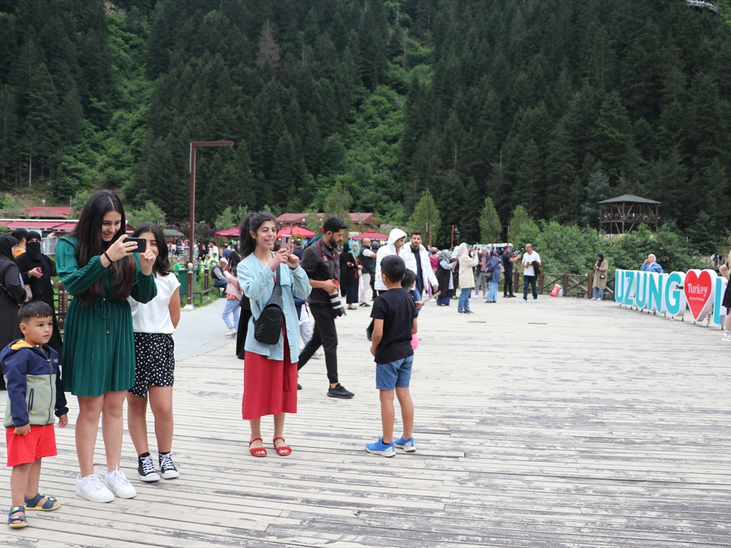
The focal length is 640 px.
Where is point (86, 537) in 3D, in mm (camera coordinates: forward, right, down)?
(2928, -1267, 1197)

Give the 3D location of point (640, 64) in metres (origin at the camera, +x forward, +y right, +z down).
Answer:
(70.67, 30.26, -23.05)

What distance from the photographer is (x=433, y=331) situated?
38.2 ft

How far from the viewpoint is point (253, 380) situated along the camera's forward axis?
164 inches

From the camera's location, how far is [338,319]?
511 inches

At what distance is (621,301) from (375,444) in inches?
608

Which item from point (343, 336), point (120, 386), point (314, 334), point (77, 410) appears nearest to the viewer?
point (120, 386)

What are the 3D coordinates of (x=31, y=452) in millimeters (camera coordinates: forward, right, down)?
(3019, -1566, 836)

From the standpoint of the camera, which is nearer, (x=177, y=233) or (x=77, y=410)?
(x=77, y=410)

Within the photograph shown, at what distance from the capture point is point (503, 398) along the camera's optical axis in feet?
20.6

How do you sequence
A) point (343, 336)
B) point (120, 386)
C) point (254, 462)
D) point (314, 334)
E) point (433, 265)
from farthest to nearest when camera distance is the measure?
point (433, 265) → point (343, 336) → point (314, 334) → point (254, 462) → point (120, 386)

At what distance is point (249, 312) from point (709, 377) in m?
5.50

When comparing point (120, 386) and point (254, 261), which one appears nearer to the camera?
point (120, 386)

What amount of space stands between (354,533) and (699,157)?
223 ft

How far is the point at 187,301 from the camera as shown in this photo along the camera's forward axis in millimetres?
14676

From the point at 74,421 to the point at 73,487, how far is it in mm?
1561

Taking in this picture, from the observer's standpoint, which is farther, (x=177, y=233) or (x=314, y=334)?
(x=177, y=233)

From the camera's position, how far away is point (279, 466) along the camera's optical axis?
404 cm

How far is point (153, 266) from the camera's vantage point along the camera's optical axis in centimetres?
368

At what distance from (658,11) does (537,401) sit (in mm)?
84727

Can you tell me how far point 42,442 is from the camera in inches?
120

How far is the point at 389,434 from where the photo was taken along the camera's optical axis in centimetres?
429

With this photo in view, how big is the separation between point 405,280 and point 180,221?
78069 millimetres
